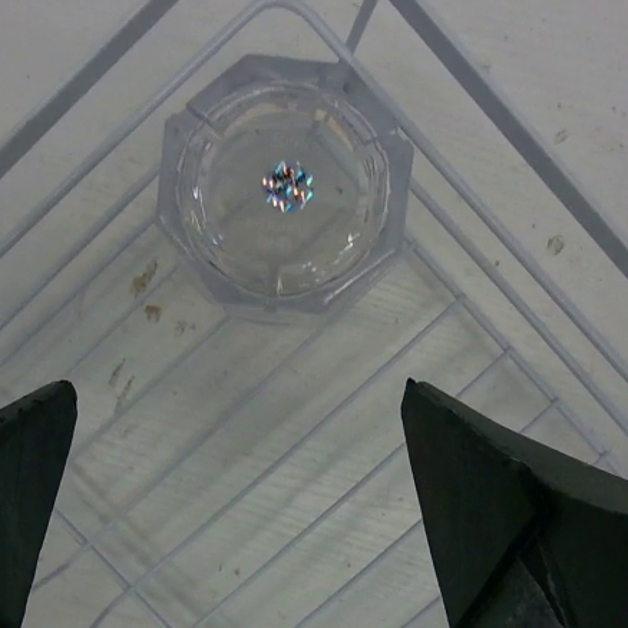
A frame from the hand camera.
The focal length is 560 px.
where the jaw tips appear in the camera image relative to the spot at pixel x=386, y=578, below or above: above
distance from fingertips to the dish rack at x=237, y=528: 0.13 m
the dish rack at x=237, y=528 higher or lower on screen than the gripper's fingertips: lower
